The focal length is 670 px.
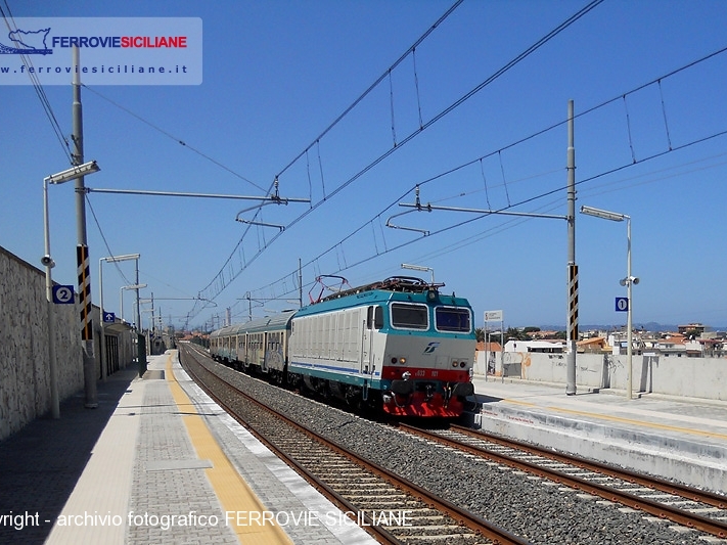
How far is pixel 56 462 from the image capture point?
9.92 m

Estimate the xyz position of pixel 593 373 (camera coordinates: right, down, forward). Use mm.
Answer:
(7489, 3300, 22075)

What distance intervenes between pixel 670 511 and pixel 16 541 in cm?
703

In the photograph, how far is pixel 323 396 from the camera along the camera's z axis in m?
21.9

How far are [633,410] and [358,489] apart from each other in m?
9.58

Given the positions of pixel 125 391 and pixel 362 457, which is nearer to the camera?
pixel 362 457

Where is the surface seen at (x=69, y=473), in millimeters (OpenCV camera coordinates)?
(-4013, 2746, 9124)

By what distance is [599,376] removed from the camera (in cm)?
2175

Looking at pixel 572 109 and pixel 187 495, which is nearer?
pixel 187 495

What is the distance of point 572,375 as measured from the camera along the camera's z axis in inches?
785

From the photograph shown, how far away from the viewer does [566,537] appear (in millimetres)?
7054

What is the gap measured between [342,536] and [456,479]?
3.67 m

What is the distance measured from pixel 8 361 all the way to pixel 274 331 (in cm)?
1628

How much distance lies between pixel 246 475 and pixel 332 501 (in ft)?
4.97

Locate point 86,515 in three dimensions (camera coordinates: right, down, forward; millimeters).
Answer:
(-2901, 2549, 7013)

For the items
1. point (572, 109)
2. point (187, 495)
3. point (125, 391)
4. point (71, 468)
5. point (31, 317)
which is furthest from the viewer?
point (125, 391)

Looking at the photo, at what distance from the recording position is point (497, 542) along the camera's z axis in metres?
6.80

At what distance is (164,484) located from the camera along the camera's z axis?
333 inches

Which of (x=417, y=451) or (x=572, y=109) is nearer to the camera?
(x=417, y=451)

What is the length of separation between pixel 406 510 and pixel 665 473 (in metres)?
4.76

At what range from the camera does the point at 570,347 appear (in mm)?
19817

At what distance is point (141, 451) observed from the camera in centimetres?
1083

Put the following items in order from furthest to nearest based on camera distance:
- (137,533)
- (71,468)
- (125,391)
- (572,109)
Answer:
(125,391)
(572,109)
(71,468)
(137,533)
